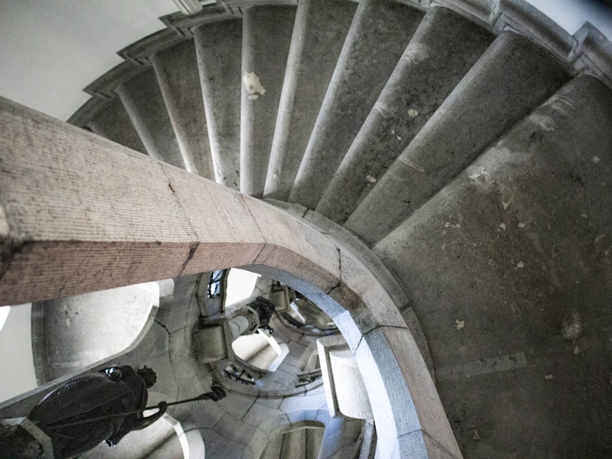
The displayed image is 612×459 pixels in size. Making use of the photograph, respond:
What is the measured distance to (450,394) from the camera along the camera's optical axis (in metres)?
2.34

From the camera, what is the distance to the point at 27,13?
2.71 meters

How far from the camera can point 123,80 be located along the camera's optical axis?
140 inches

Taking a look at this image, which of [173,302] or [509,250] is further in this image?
[173,302]

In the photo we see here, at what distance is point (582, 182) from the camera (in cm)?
219

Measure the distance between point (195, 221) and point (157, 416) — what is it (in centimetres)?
297

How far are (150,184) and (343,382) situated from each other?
10.3 ft

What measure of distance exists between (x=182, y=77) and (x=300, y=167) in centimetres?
175

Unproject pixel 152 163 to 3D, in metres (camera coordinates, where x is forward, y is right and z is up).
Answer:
(1.18, -0.56, 0.24)

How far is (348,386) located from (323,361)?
0.41m

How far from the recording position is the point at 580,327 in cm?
223

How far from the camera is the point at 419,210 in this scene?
8.12 feet

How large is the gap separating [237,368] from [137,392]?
2687 millimetres

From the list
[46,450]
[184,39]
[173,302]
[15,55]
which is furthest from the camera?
[173,302]

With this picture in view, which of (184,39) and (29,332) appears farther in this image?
(29,332)

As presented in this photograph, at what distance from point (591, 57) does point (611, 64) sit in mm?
115

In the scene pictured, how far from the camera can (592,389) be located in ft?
7.26

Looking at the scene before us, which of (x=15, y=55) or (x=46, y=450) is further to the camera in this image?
(x=15, y=55)

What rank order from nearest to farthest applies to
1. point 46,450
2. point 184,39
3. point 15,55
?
point 46,450 < point 15,55 < point 184,39

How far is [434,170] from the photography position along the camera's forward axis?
2490 millimetres

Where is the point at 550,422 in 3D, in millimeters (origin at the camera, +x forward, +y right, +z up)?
(2222, 1665, -1318)

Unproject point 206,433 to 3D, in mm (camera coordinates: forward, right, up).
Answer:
(4354, -1328, -2725)

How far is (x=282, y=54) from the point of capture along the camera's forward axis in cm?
309
